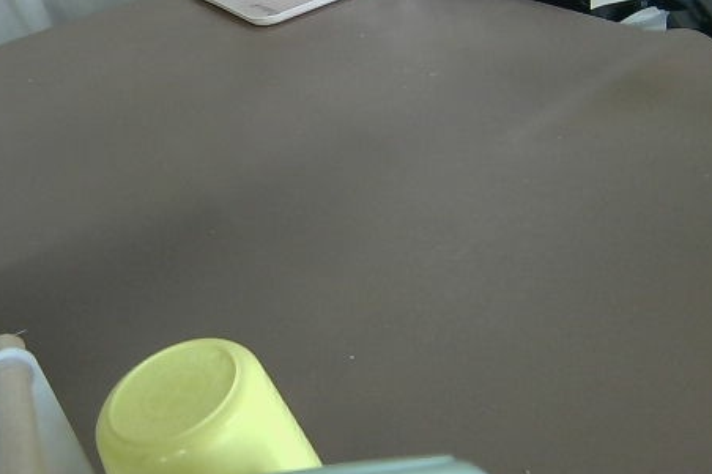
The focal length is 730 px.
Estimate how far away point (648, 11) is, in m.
0.981
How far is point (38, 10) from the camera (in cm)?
182.7
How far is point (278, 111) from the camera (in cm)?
77.9
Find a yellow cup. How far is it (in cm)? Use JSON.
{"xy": [203, 424], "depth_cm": 22.1}
